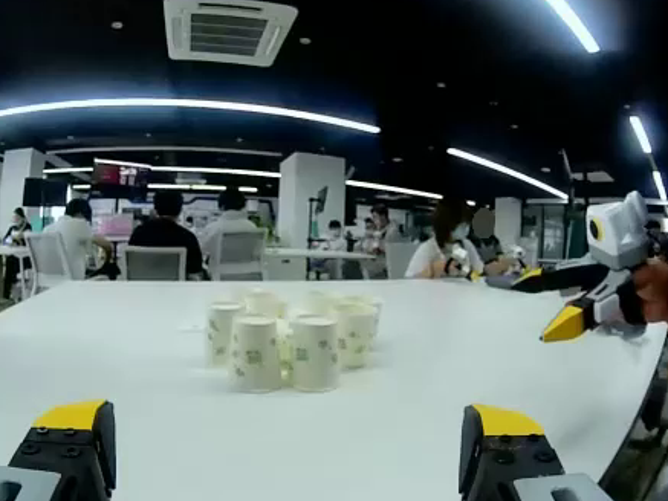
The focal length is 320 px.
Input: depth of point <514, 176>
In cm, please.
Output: 478.1 centimeters.
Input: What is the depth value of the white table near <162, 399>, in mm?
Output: 294 millimeters.
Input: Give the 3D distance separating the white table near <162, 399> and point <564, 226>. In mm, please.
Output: 5896 millimeters.
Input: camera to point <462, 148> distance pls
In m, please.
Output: 4.609 meters.
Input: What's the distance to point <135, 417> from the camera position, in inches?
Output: 9.6 inches.
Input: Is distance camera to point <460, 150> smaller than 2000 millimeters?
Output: No.
